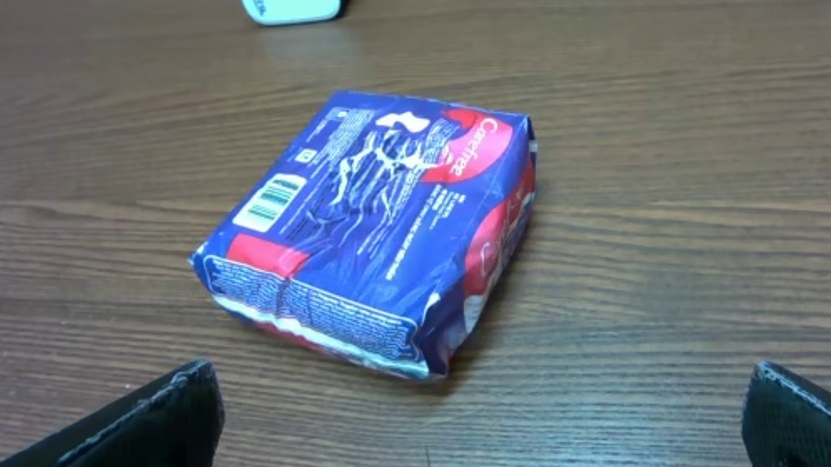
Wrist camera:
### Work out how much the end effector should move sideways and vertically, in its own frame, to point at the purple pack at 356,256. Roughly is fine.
5 cm left, 4 cm down

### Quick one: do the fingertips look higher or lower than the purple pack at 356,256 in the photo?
lower

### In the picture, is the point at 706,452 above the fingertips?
no

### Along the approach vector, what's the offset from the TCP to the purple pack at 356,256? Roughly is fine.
11 cm

